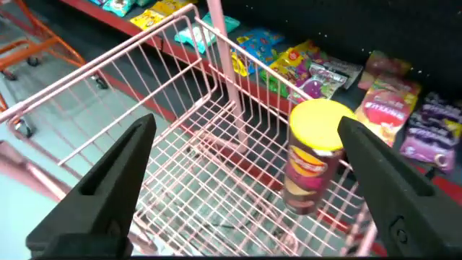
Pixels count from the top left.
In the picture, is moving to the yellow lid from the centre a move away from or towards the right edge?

Towards.

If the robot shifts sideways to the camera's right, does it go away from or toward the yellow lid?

Toward.

